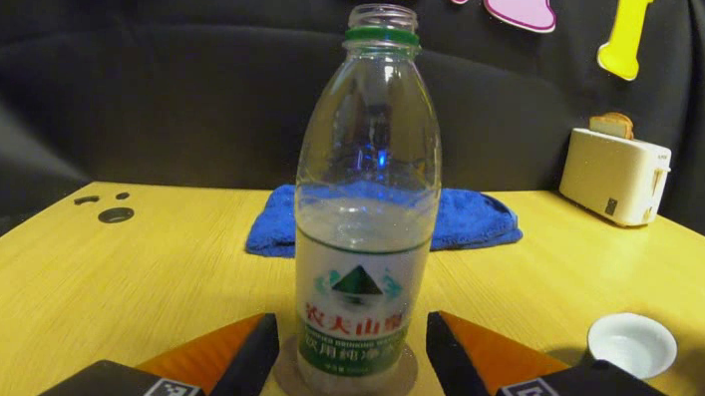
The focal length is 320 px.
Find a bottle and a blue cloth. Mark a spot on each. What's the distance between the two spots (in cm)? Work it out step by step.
Bottle: pixel (369, 173), depth: about 11.3 cm
Blue cloth: pixel (476, 224), depth: about 38.5 cm
Gap across the image: about 16.8 cm
Depth gap = 38.5 - 11.3 = 27.2 cm
Total distance = sqrt(gap across the image^2 + depth gap^2) = sqrt(16.8^2 + 27.2^2) = 32.0 cm
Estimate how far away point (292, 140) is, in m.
0.460
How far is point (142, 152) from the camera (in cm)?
43.4
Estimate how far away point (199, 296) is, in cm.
23.9
